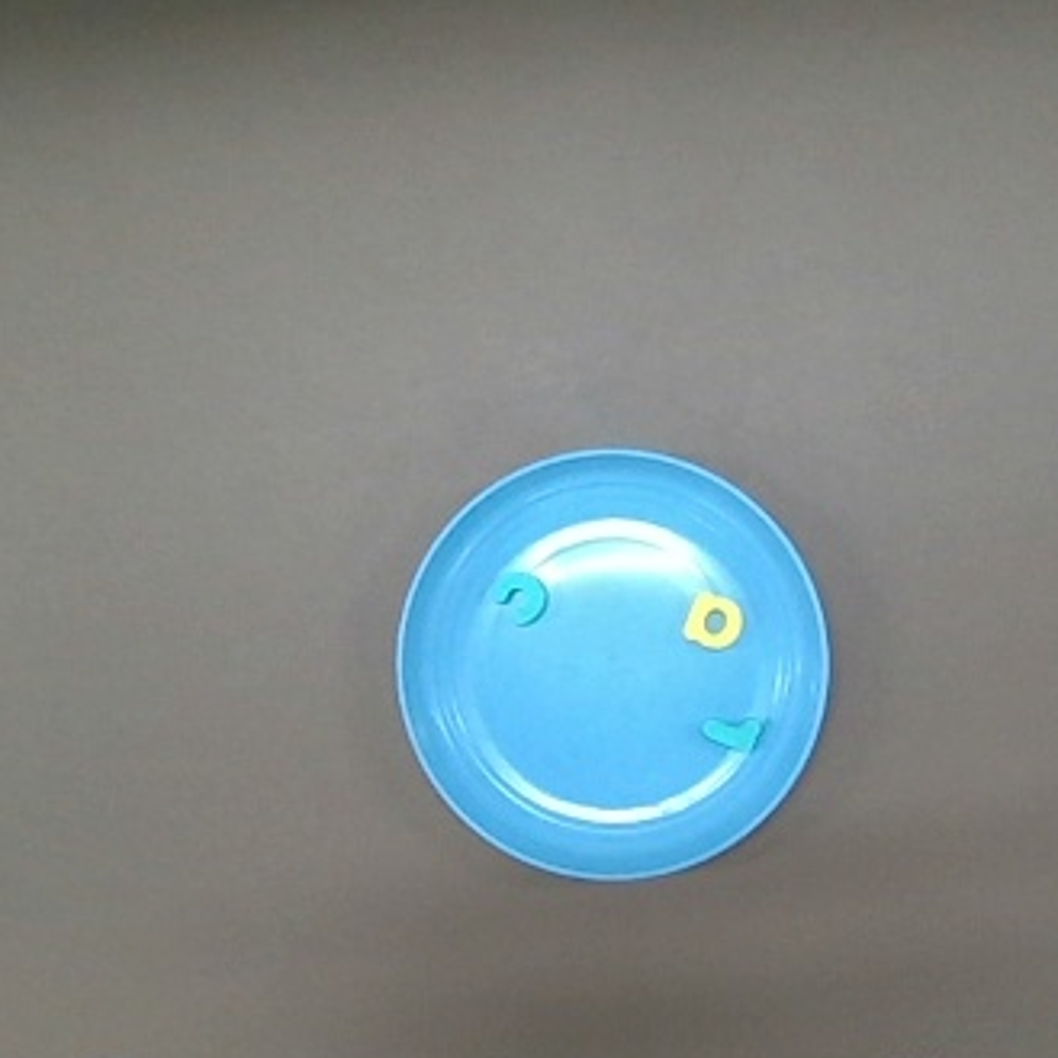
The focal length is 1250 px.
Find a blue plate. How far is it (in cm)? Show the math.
Location: (609, 628)
Edge pixels: (400, 665), (828, 665)
Apparent size = 828 - 400 = 428 px
True size ≈ 19.7 cm
Distance from the camera = focal length * true size / apparent size = 1250 * 19.7 / 428 = 57.5 cm
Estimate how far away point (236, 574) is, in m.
0.605
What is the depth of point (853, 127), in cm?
58.2
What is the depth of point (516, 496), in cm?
58.2
